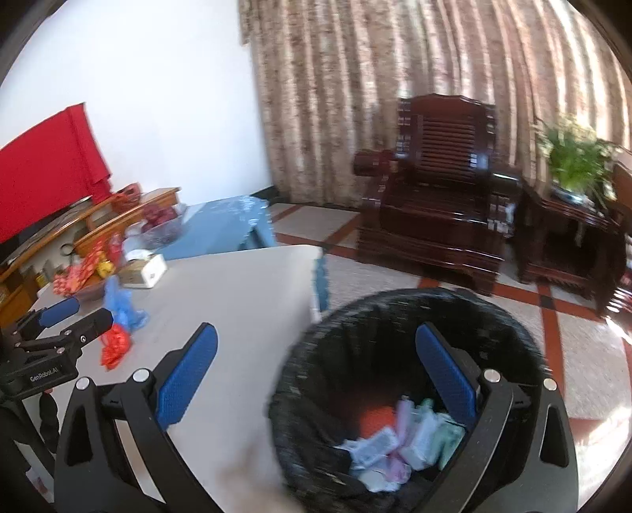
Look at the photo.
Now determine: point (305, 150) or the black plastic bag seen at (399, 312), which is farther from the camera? Point (305, 150).
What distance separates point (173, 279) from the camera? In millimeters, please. About 507 millimeters.
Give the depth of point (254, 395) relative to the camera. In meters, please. About 0.255 meters.
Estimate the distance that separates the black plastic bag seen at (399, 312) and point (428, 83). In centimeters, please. About 175.8 centimeters.
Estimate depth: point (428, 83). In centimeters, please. About 126.0 centimeters.
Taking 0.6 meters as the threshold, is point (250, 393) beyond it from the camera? No.
